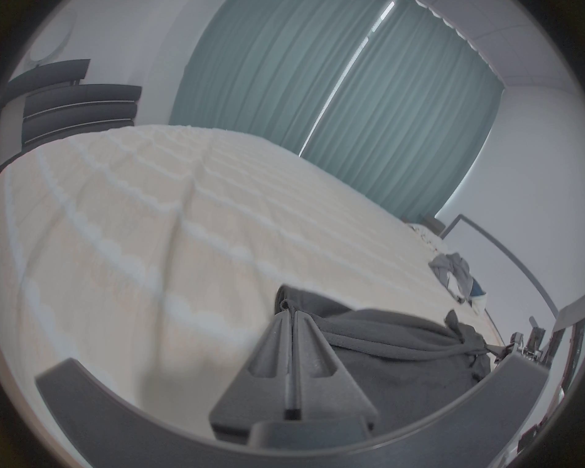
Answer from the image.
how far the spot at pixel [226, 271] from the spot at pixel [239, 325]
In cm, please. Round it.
5 cm
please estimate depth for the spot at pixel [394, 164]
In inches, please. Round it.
50 in
